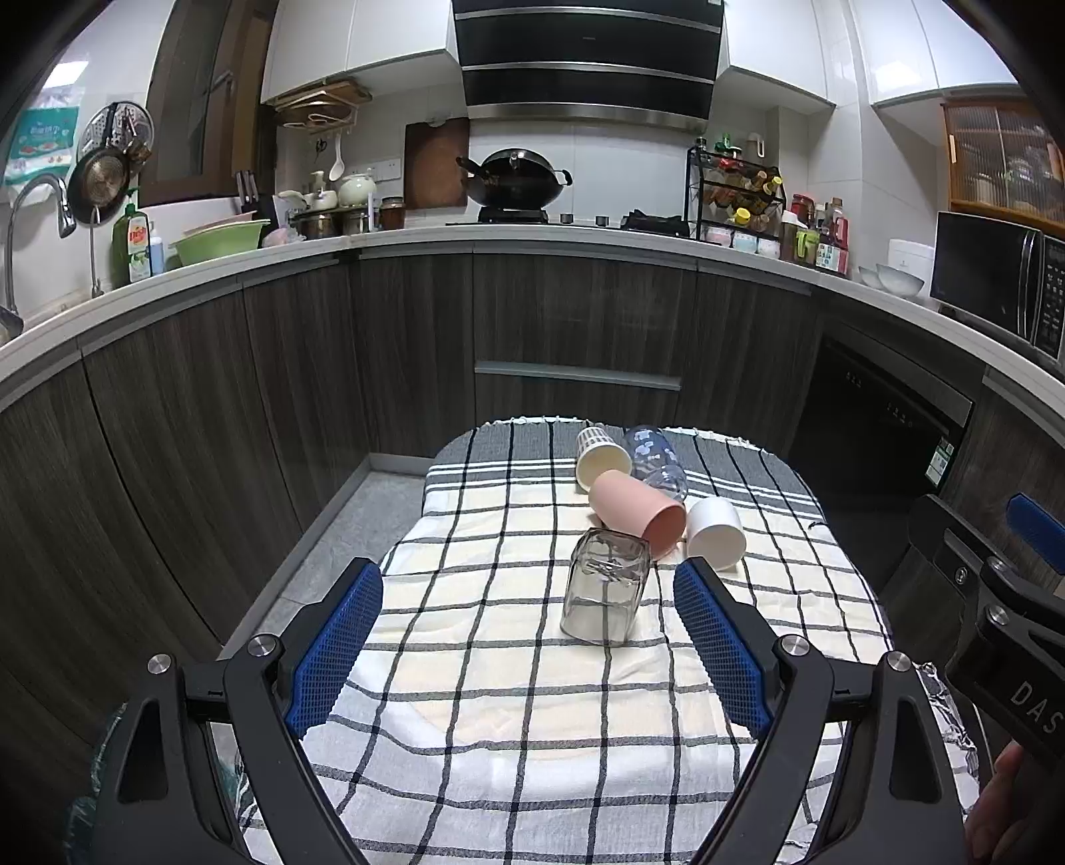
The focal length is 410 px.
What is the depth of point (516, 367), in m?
1.12
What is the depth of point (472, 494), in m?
0.52
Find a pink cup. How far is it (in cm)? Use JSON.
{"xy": [638, 511], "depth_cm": 40.5}
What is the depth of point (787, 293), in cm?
88.5
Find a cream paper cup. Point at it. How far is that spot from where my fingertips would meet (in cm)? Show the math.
Where the fingertips would meet: at (527, 558), depth ≈ 13.1 cm
Cream paper cup: at (601, 455), depth ≈ 50.8 cm
Ahead = object depth − fingertip depth = 50.8 − 13.1 = 37.7 cm
Right of the fingertips ≈ 9.2 cm
Down from the fingertips ≈ -3.0 cm
Total distance = √(ahead² + right² + down²) = √(37.7² + 9.2² + (-3.0)²) = 38.9 cm
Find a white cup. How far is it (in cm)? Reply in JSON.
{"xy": [714, 533], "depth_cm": 38.6}
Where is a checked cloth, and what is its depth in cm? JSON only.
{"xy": [520, 706], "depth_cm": 27.4}
